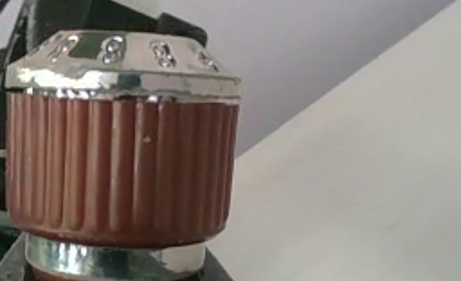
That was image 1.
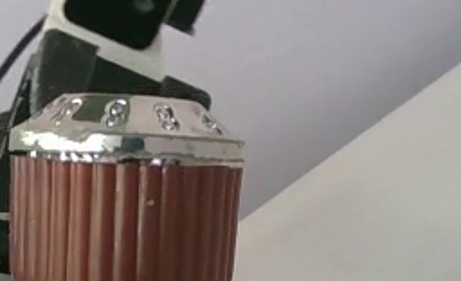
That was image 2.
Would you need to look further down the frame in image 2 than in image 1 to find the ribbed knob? Yes
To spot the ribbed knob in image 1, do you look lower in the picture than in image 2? No
